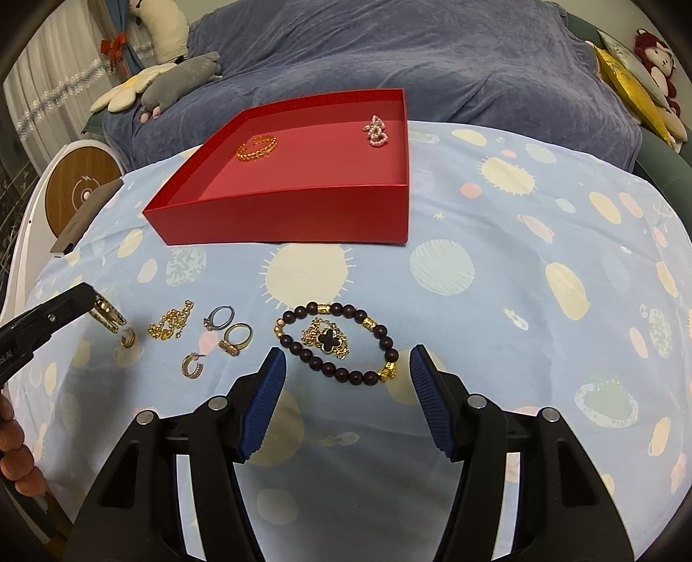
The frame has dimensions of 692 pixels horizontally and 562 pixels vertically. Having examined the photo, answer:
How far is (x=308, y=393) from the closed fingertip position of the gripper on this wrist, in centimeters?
3.6

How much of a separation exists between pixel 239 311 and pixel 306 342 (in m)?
0.056

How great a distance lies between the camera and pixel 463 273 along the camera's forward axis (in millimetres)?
170

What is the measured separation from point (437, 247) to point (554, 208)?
0.476 feet

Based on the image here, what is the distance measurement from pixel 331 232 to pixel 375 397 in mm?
115

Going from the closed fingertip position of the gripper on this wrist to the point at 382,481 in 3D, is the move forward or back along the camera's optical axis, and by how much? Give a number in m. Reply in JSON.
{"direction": "back", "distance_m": 0.024}

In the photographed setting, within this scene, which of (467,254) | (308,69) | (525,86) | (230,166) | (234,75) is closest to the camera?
(467,254)

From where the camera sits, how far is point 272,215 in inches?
7.14

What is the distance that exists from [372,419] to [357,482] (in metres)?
0.036

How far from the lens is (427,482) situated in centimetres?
10.1

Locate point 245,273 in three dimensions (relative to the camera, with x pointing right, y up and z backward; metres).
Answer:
(-0.077, 0.005, -0.195)

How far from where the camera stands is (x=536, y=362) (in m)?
0.125

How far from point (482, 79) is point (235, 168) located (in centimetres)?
72.8

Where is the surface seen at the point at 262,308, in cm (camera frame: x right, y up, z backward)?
(-5.7, -1.9, -17.5)

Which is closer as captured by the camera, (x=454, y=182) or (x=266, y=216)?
(x=266, y=216)

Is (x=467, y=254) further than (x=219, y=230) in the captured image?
No

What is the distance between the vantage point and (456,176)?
232mm

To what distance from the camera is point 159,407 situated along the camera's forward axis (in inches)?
5.39

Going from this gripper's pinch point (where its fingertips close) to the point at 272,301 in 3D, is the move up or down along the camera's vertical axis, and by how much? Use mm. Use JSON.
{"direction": "up", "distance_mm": 22}

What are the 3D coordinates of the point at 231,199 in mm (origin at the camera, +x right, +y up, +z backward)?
(-82, 59, -172)

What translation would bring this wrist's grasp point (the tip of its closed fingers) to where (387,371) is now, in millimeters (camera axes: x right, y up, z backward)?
(21, -12, -8)

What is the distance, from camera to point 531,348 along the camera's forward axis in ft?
0.429

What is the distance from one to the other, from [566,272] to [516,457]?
141mm

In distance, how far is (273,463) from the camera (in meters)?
0.115

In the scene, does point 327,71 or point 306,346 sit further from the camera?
point 327,71

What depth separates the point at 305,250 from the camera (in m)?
0.199

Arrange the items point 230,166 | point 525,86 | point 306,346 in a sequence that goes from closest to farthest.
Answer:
point 306,346, point 230,166, point 525,86
